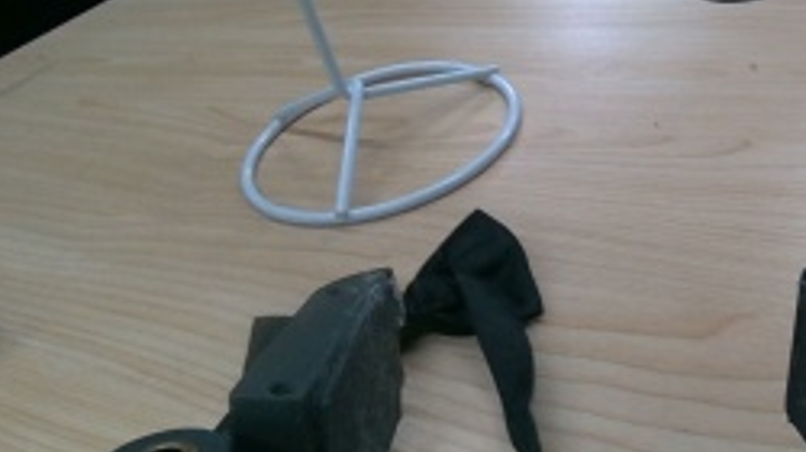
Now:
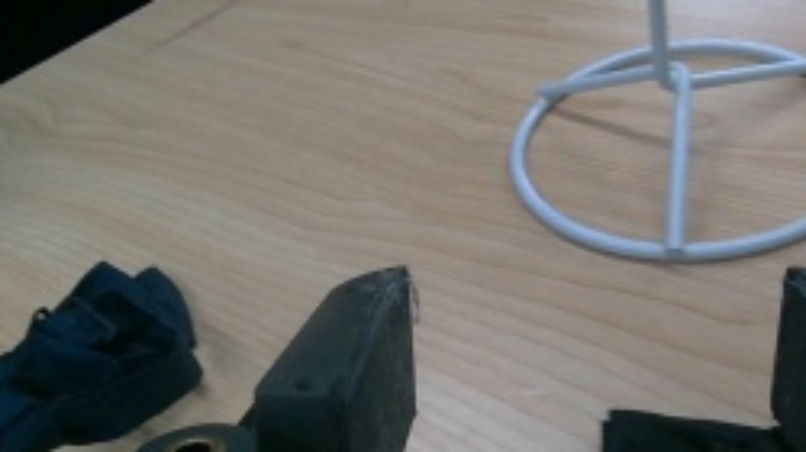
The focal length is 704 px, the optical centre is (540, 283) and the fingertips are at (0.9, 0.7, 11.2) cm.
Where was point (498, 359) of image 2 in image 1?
[203, 308]
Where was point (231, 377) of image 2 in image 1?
out of view
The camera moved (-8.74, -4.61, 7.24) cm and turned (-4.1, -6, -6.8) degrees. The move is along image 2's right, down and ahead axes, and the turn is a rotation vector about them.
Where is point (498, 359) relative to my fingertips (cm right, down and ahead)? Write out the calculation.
Match in image 1: (203, 308)
Lens distortion: small
Without the rotation = (203, 308) rotated by (4.1, 6, 6.8) degrees = (291, 223)
Parallax in x = 291 - 498 = -207 px
Pixels from centre = 291 - 540 = -249 px
Depth = (focal length * move right - pixels from centre * move ahead) / parallax = (704 * (-8.74) - (-249) * 7.24) / (-207) = (-6152.96 - (-1802.76)) / (-207) = -4350.2 / (-207) = 21.0 cm
Right of the camera = (x - centre x) * depth / focal length = (498 - 540) * 21.0 / 704 = -1.3 cm
Down from the camera = (y - centre y) * depth / focal length = (359 - 283) * 21.0 / 704 = 2.3 cm
From the fingertips = (right, down, depth) - fingertips = (-1.3, 2.3, 21.0) - (0.9, 0.7, 11.2) = (-2.2, 1.6, 9.8) cm
Between the fingers? no
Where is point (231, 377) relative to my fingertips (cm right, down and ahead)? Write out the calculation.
Match in image 1: out of view, so can't triangulate
Depth ~ 22.1 cm
Right of the camera = (x - centre x) * depth / focal length = (231 - 540) * 22.1 / 704 = -9.7 cm
Down from the camera = (y - centre y) * depth / focal length = (377 - 283) * 22.1 / 704 = 3.0 cm
From the fingertips = (right, down, depth) - fingertips = (-9.7, 3.0, 22.1) - (0.9, 0.7, 11.2) = (-10.6, 2.3, 10.9) cm
Between the fingers? no
